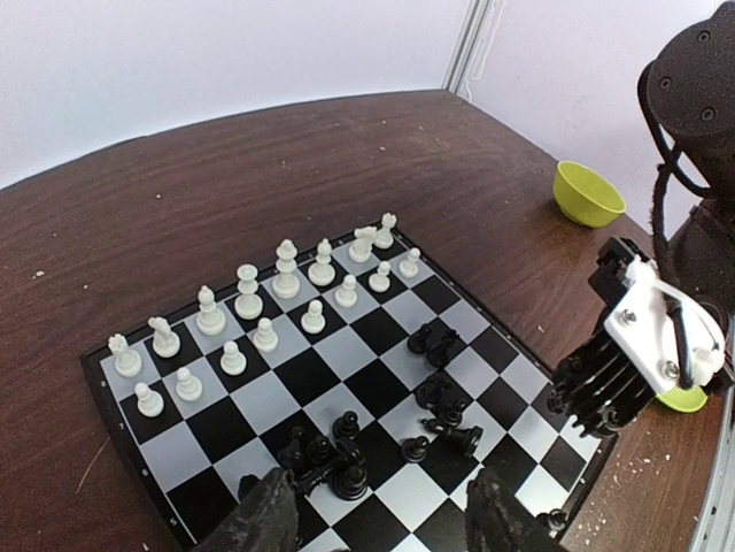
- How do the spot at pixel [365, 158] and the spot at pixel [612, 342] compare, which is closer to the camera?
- The spot at pixel [612, 342] is nearer.
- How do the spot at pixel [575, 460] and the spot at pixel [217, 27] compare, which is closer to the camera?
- The spot at pixel [575, 460] is nearer.
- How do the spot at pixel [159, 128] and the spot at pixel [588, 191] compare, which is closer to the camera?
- The spot at pixel [159, 128] is nearer.
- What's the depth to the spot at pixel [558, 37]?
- It's roughly 57.2 cm from the lens.
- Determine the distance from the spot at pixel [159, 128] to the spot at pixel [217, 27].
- My estimate is 15.3 cm.
